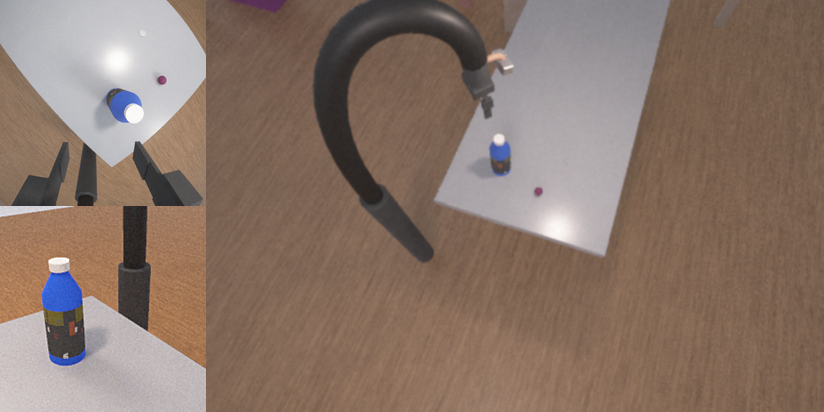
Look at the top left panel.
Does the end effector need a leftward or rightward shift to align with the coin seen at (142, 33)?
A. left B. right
B. right
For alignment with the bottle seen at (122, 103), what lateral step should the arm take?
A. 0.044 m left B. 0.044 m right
B. 0.044 m right
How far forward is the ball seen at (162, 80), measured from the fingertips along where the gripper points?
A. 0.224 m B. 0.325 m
A. 0.224 m
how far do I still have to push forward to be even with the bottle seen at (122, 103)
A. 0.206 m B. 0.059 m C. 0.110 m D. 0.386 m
C. 0.110 m
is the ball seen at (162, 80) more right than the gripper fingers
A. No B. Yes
B. Yes
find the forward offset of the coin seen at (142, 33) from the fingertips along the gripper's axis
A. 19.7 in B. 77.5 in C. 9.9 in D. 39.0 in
C. 9.9 in
